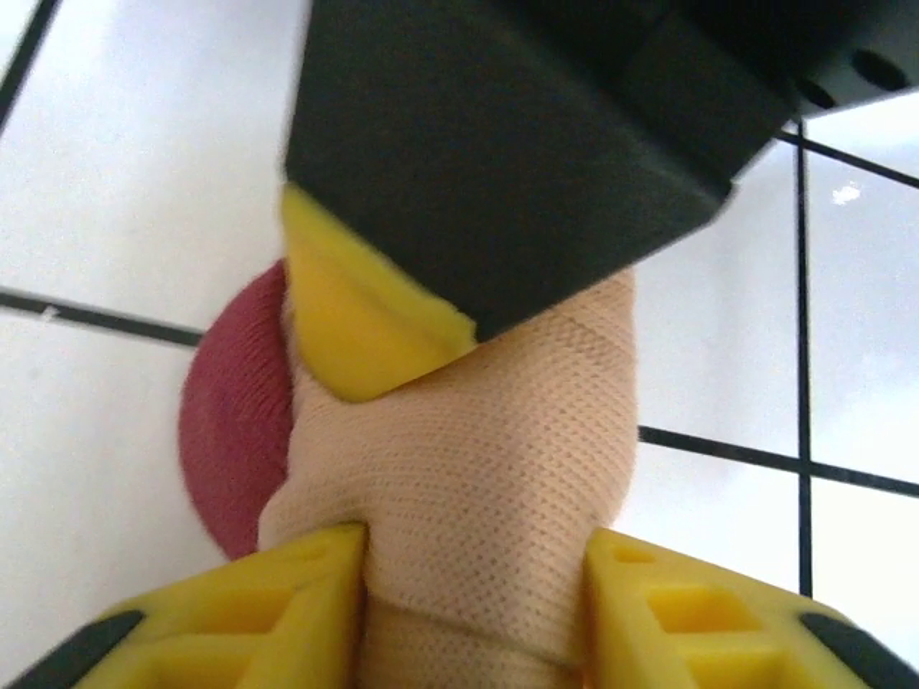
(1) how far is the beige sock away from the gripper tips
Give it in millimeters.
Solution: approximately 23 mm
